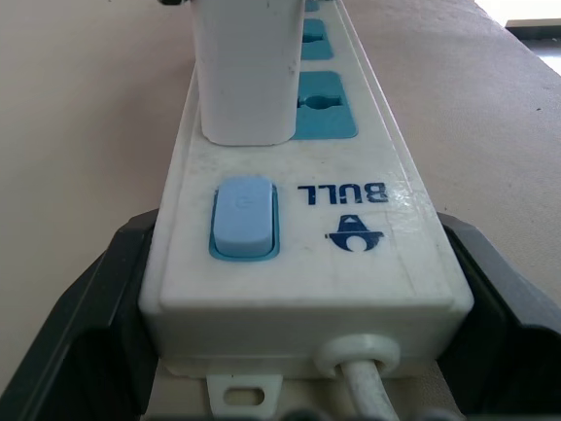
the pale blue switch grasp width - 11 mm
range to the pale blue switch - 75 mm
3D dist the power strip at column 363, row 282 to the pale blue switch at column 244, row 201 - 26 mm
